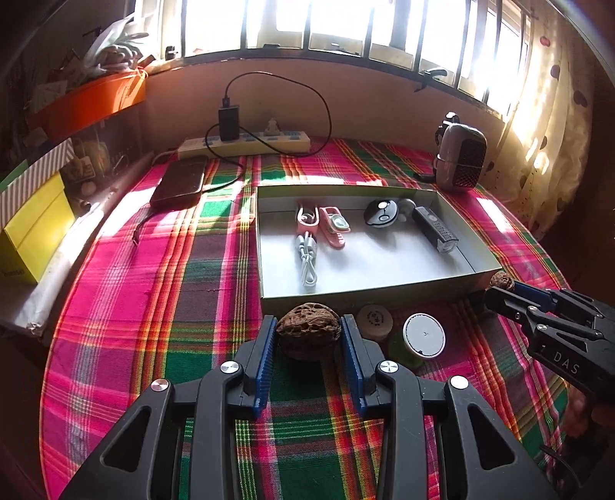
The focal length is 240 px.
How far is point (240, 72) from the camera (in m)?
0.375
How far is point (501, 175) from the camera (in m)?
0.572
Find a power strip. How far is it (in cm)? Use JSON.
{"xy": [289, 141], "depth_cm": 39.7}
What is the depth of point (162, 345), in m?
0.147
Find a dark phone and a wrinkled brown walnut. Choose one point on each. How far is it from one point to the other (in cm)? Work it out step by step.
Dark phone: at (180, 186), depth ≈ 28.1 cm
Wrinkled brown walnut: at (308, 332), depth ≈ 10.2 cm
Gap across the image ≈ 22.1 cm
Depth gap = 28.1 - 10.2 = 17.9 cm
Straight-line distance = sqrt(gap across the image^2 + depth gap^2) = sqrt(22.1^2 + 17.9^2) = 28.4 cm
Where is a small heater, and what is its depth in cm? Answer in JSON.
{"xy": [457, 165], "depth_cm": 32.8}
